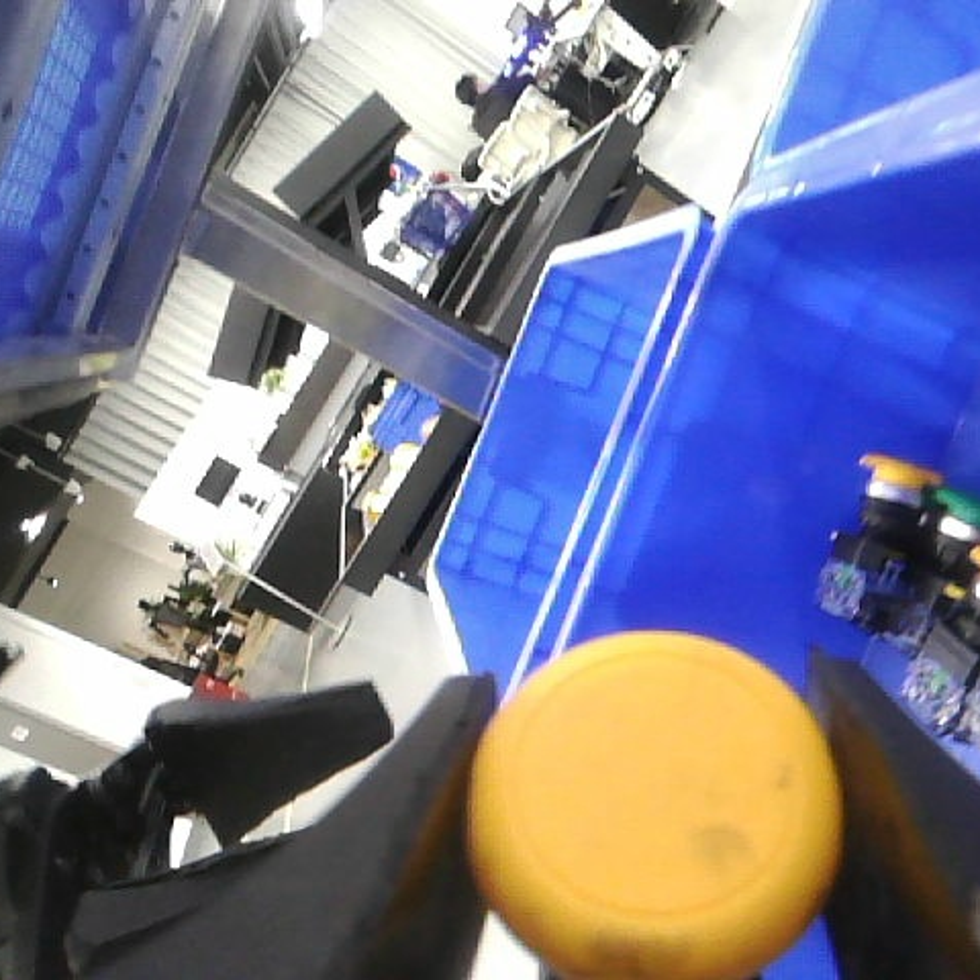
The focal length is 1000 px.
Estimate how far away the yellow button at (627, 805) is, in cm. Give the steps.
Physical size ≈ 3.6 cm
Edges: (468, 805), (844, 805)
Apparent size = 844 − 468 = 376 px
Distance = focal length × physical size / apparent size = 1000 × 3.6 / 376 = 9.6 cm
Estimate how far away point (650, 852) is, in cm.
9.4
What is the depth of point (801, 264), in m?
0.485
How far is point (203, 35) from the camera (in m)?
0.818
